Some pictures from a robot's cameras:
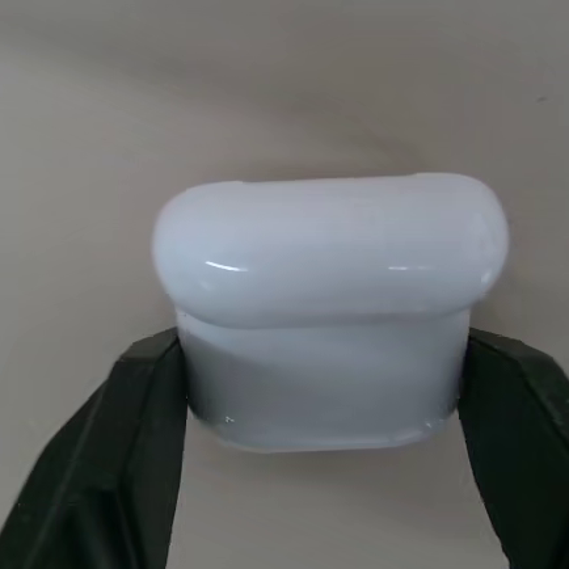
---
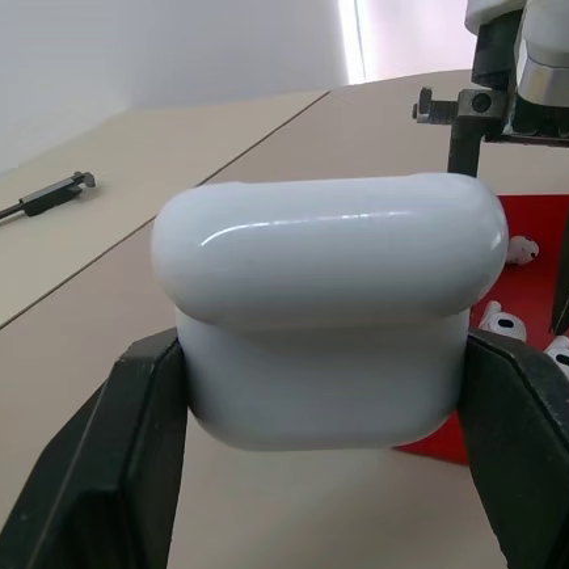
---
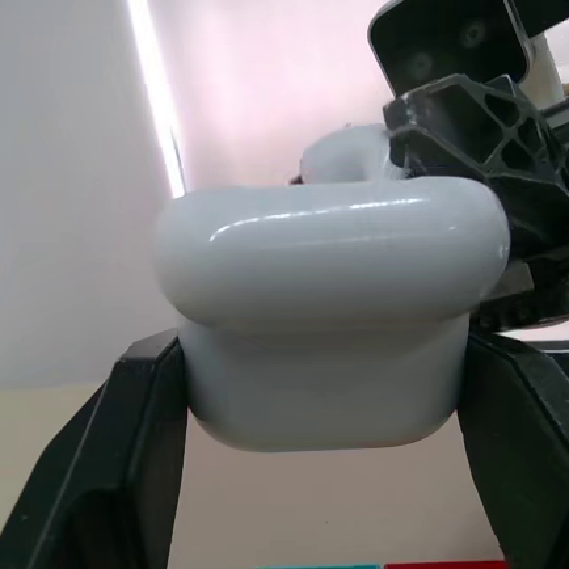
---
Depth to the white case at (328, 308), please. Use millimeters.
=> 71
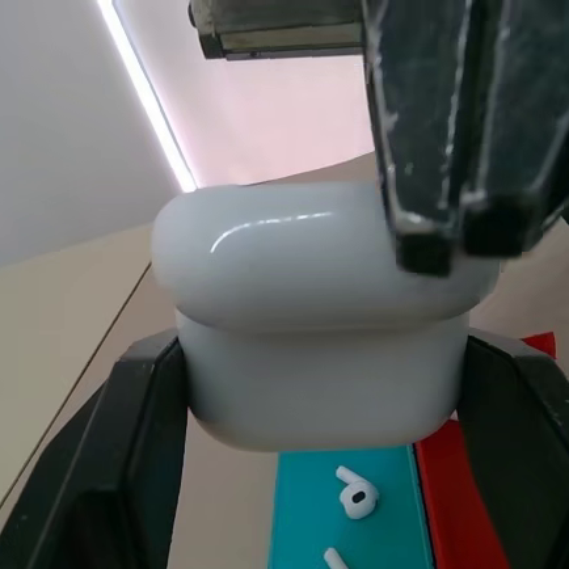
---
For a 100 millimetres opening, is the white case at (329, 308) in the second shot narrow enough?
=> yes
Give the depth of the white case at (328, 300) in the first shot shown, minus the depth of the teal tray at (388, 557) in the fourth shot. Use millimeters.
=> -129
